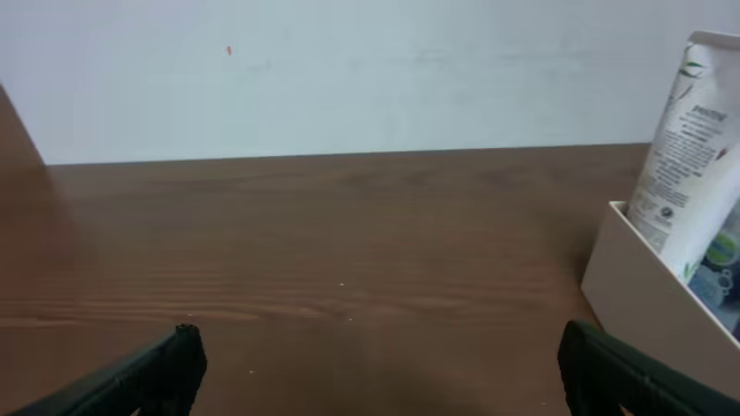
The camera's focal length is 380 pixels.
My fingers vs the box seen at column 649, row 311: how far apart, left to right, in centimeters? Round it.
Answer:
right 18 centimeters
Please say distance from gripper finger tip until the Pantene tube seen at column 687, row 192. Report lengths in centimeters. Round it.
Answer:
approximately 24 centimeters
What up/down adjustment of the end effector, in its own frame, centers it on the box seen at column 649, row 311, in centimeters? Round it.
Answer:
down 9 centimeters
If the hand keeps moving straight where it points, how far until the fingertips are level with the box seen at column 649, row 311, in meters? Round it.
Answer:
approximately 0.11 meters
